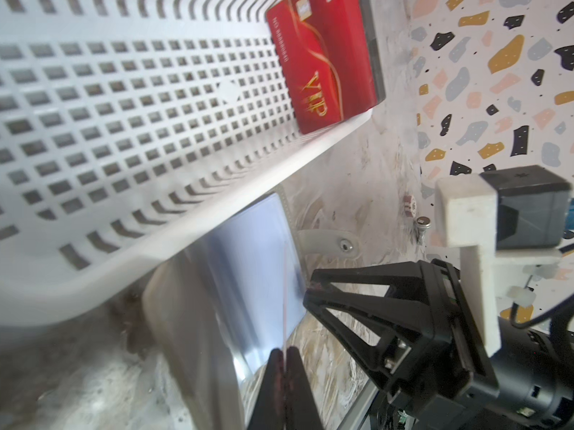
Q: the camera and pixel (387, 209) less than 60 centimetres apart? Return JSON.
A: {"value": true}
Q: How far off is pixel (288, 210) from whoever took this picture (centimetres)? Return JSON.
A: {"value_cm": 19.3}
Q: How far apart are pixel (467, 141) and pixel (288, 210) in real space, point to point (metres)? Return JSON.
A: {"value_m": 0.538}
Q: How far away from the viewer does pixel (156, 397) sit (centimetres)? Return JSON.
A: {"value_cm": 11.4}
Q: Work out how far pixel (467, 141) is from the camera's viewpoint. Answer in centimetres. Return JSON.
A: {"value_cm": 53.4}
